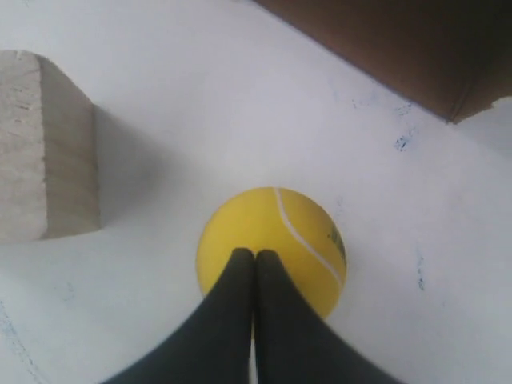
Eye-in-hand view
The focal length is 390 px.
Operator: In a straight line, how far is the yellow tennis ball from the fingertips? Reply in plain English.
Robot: That's about 20 mm.
